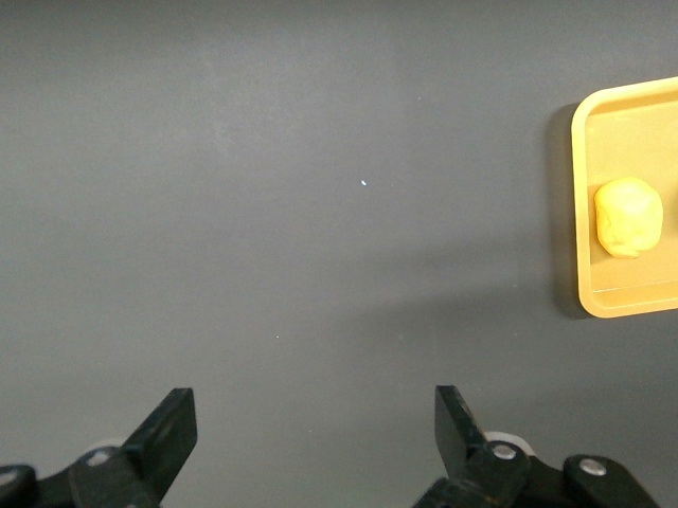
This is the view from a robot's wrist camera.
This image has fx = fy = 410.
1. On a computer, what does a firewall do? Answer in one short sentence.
A firewall filters network traffic to block unwanted connections.
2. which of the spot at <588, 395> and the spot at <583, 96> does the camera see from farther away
spot at <588, 395>
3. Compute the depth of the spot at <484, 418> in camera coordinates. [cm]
55.2
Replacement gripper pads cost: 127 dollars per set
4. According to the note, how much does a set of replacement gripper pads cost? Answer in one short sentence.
A set of replacement gripper pads costs 127 dollars.
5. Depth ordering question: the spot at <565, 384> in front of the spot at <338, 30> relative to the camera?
no
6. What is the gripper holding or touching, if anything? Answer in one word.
Nothing
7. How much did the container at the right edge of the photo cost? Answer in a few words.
Can't tell from the photo.
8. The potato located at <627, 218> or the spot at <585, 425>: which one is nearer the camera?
potato located at <627, 218>
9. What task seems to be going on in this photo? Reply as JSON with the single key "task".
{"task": "moving a yellow lump into or out of a yellow tray"}
